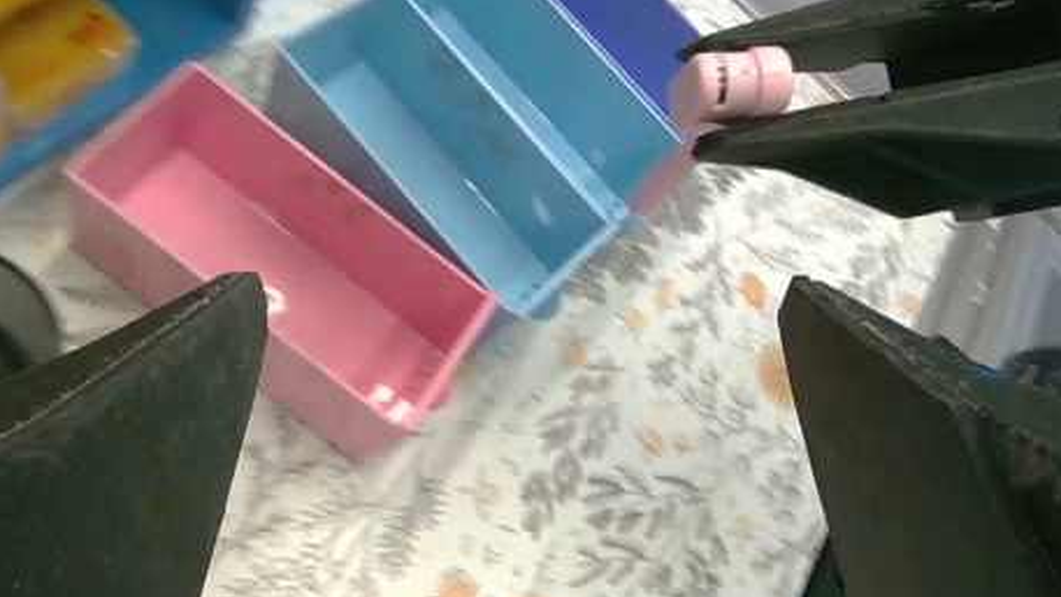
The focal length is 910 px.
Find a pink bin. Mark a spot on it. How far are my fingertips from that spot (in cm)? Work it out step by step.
Where the fingertips would meet: pixel (523, 297), depth ~ 14.9 cm
Pink bin: pixel (191, 191), depth ~ 43.2 cm
Ahead = object depth - fingertip depth = 43.2 - 14.9 = 28.3 cm
Right of the fingertips ~ -16.1 cm
Down from the fingertips ~ -1.6 cm
Straight-line distance = sqrt(ahead**2 + right**2 + down**2) = sqrt(28.3**2 + (-16.1)**2 + (-1.6)**2) = 32.6 cm
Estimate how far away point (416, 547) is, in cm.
41.0
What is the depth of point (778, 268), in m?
0.583
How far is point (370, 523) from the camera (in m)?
0.406
